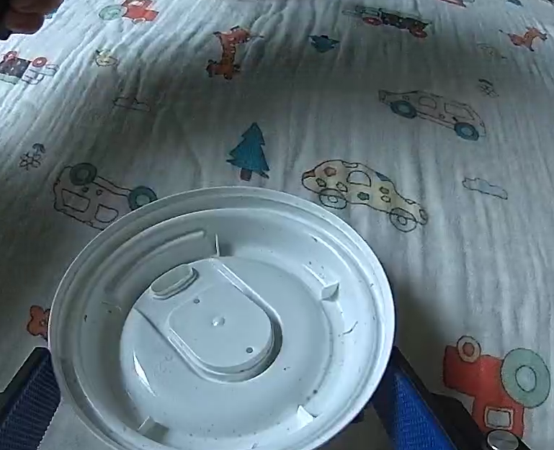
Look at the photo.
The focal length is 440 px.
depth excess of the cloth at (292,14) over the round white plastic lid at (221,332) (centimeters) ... 13.5
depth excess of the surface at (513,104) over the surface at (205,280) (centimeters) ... 8.5
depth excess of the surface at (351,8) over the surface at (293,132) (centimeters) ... 7.0
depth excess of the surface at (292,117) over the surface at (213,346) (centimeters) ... 8.2
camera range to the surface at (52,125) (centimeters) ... 19.3
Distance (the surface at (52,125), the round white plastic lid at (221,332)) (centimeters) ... 14.3
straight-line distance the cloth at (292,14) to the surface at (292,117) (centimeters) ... 9.9
